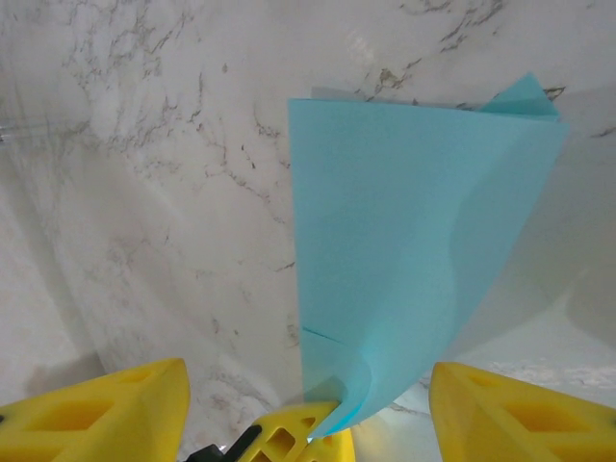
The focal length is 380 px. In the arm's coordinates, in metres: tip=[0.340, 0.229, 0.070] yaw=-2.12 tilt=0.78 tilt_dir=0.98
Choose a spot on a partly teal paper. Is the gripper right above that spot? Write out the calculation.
Partly teal paper: pixel (414, 196)
Where the gripper would land: (425, 294)
Gap right in the picture ≈ -0.009 m
Gap up in the picture ≈ 0.033 m
Picture right, in the arm's axes = (cos(yaw), sin(yaw)) = (cos(-2.12), sin(-2.12)) = (-0.522, -0.853)
Picture up, in the arm's axes = (-sin(yaw), cos(yaw)) = (0.853, -0.522)
Move = gap right · picture right + gap up · picture up = -0.009 · (-0.522, -0.853) + 0.033 · (0.853, -0.522) = (0.033, -0.010) m
New position = tip + move = (0.340, 0.229) + (0.033, -0.010) = (0.373, 0.219) m
Length of the move = √(0.033² + (-0.010)²) = 0.034 m
Lined up (within 0.02 m)? 0.034 ≥ 0.02, so no
